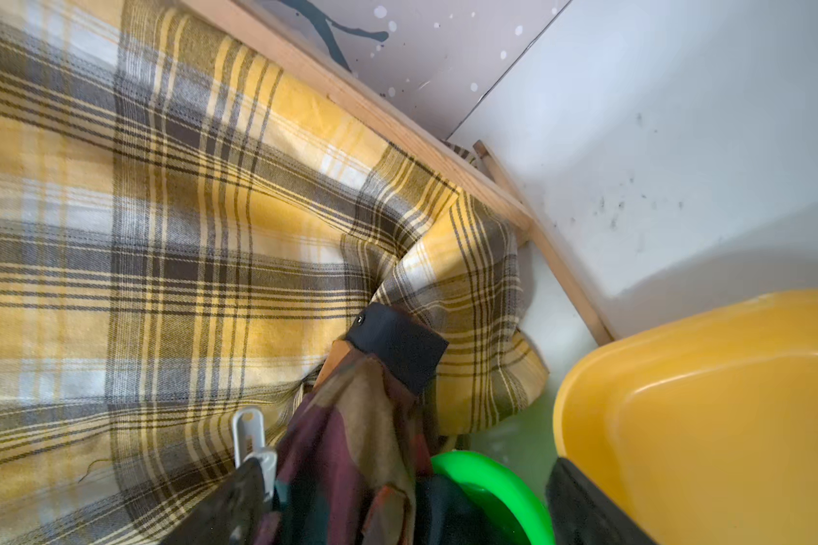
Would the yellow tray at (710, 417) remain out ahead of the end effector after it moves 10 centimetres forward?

no

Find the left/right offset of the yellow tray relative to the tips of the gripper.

18.8 centimetres right

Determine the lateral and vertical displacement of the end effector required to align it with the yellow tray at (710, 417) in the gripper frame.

18.8 centimetres right, 6.9 centimetres down

